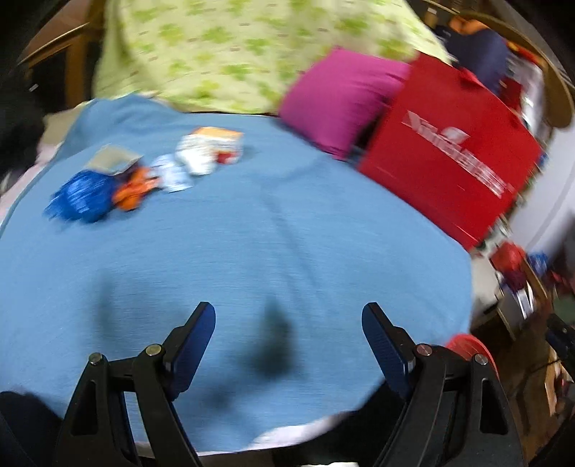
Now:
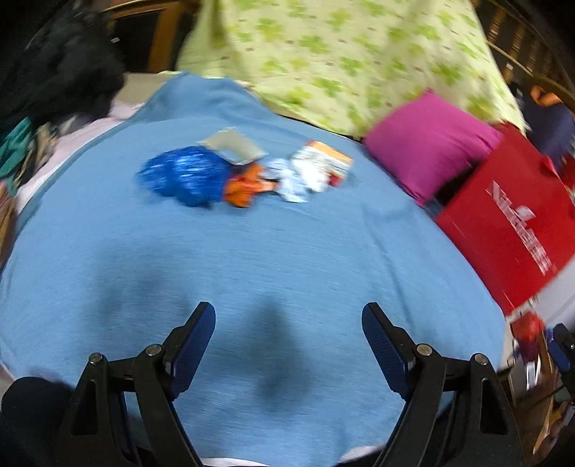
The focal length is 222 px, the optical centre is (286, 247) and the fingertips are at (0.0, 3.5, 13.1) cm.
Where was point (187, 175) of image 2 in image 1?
[76, 197]
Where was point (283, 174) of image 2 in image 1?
[165, 168]
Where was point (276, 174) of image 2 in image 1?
[159, 170]
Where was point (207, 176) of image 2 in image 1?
[91, 193]
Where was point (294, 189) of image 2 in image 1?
[176, 178]
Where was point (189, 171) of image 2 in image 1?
[77, 193]
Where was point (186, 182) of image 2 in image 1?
[77, 203]
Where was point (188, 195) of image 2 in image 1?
[81, 214]
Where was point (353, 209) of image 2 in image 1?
[243, 180]
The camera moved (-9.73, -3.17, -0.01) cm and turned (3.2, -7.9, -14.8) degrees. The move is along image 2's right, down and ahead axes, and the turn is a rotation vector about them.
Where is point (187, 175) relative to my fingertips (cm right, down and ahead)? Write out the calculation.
In image 1: (76, 197)
Lens distortion: too large to triangulate
Depth ~ 19.8 cm
Right of the camera ~ -10.0 cm
Down from the camera ~ -7.2 cm
Offset = (right, down, depth) - fingertips = (-10.0, -7.2, 19.8) - (0.0, 3.5, 13.1) = (-10.0, -10.7, 6.7) cm
Between the fingers? no
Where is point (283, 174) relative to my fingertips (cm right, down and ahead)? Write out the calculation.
In image 1: (165, 168)
Lens distortion: too large to triangulate
Depth ~ 28.9 cm
Right of the camera ~ -0.4 cm
Down from the camera ~ -9.9 cm
Offset = (right, down, depth) - fingertips = (-0.4, -9.9, 28.9) - (0.0, 3.5, 13.1) = (-0.4, -13.4, 15.8) cm
Between the fingers? no
